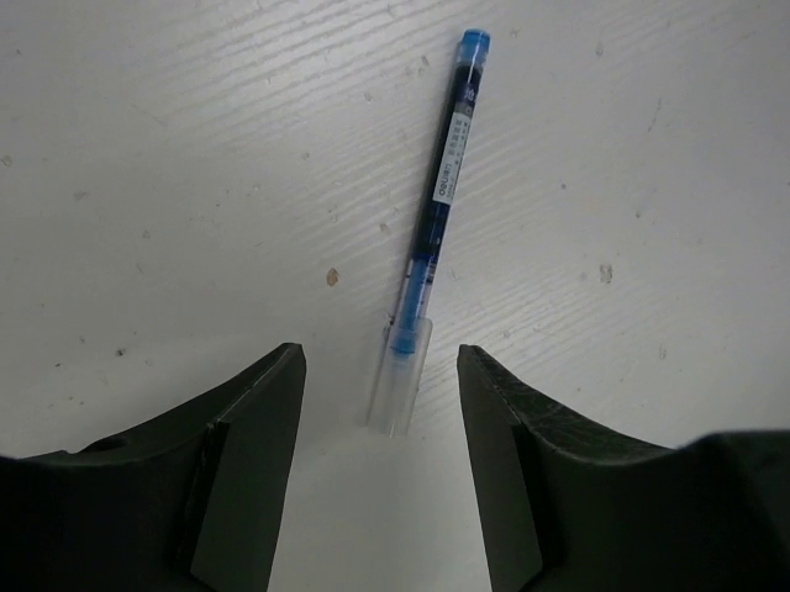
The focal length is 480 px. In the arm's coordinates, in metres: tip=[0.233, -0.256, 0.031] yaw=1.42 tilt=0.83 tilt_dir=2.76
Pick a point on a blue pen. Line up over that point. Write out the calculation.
Blue pen: at (432, 221)
Where the gripper would land: (367, 344)
Error right in the image ~ 0.021 m
Error up in the image ~ 0.043 m
Image right, in the arm's axes = (cos(yaw), sin(yaw)) = (cos(1.42), sin(1.42)) = (0.150, 0.989)
Image up, in the arm's axes = (-sin(yaw), cos(yaw)) = (-0.989, 0.150)
Move = error right * image right + error up * image up = 0.021 * (0.150, 0.989) + 0.043 * (-0.989, 0.150) = (-0.039, 0.027) m
New position = tip + move = (0.233, -0.256) + (-0.039, 0.027) = (0.194, -0.229) m
Distance to move = sqrt((-0.039)**2 + 0.027**2) = 0.047 m
Already lined up (within 0.02 m)? 0.047 >= 0.02, so no
